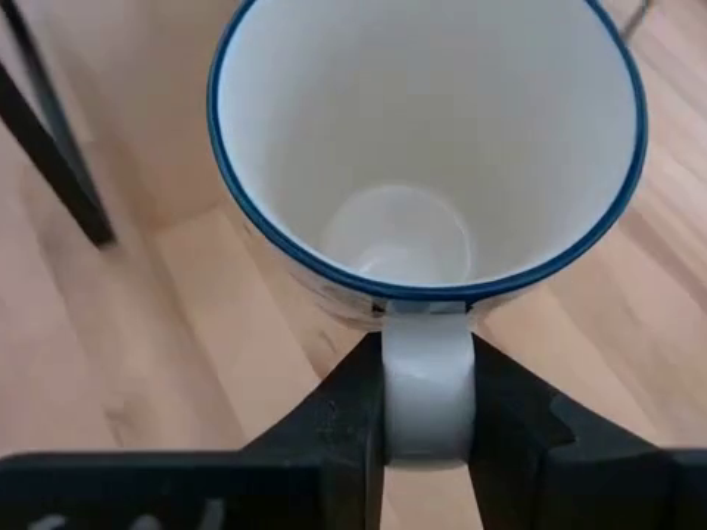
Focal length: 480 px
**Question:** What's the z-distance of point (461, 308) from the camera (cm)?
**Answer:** ~9.3 cm

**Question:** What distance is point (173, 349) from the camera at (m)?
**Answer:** ~0.232 m

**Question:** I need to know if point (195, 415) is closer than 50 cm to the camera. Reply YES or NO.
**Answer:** YES

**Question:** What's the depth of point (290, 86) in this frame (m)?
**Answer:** ~0.128 m

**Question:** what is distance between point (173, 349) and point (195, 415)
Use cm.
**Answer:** ~3.4 cm

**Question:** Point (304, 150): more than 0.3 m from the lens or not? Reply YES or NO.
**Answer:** NO

